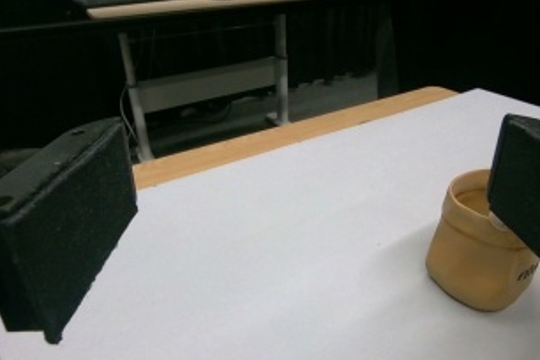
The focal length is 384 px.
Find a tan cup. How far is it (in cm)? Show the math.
Position in the image: (478, 254)
Endpoints: (445, 197), (506, 305)
Size in pixels = sqrt((506 - 445)^2 + (305 - 197)^2) = 124 px
Actual size: about 8.6 cm
Depth = focal length * actual size / size in pixels = 384 * 8.6 / 124 = 26.6 cm
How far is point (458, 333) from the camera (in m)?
0.266
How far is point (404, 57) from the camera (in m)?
1.550
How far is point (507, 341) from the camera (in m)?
0.258
